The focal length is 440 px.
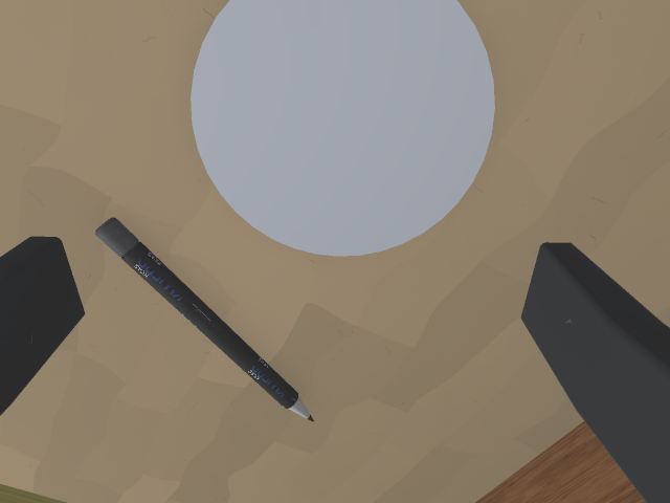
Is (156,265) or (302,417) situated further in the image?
(302,417)

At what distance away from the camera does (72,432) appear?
24.6 cm

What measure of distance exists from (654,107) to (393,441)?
0.195 meters

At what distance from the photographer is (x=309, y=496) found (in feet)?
0.898

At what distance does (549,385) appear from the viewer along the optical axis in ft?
0.713

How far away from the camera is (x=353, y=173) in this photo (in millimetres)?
157

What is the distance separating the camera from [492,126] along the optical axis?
0.484 feet

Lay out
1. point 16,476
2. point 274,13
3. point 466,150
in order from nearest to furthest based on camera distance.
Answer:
point 274,13
point 466,150
point 16,476

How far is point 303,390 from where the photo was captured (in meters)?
0.223

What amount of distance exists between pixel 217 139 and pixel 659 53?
0.144m

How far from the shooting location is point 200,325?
0.189 m

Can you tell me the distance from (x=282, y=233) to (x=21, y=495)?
1.581 feet

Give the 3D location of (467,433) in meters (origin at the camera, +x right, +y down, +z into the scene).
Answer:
(0.071, 0.098, 0.238)

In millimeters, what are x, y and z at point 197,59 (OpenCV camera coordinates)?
(-44, -62, 142)

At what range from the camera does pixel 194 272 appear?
187 millimetres

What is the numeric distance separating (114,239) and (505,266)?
15.4cm

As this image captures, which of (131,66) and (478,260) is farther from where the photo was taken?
(478,260)
